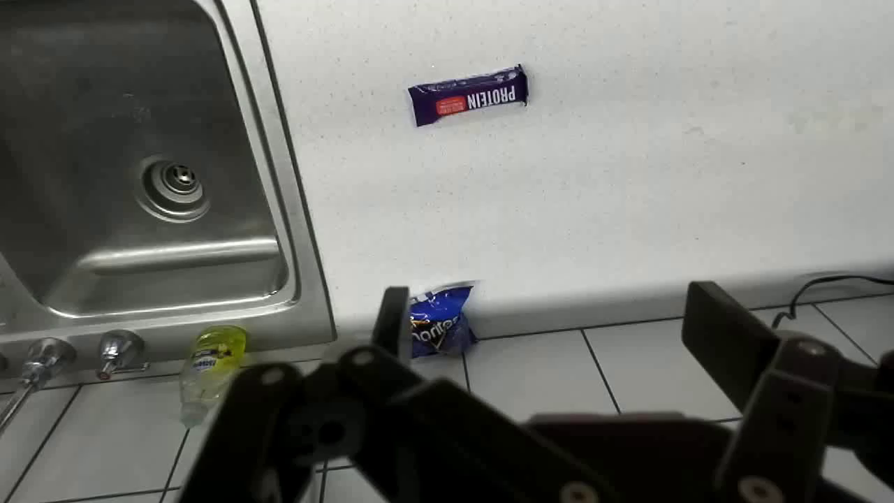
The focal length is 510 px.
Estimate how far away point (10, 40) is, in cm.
64.8
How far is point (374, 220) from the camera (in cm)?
70.0
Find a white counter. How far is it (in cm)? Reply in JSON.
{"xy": [628, 154], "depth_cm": 68.4}
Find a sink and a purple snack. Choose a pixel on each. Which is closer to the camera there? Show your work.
Sink: at (91, 161), depth ≈ 74.5 cm
Purple snack: at (468, 96), depth ≈ 60.2 cm
Compare the depths: 60.2 < 74.5
Closer to the camera: purple snack
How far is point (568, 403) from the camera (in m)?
0.70
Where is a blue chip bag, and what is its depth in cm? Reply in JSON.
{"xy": [443, 324], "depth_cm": 76.3}
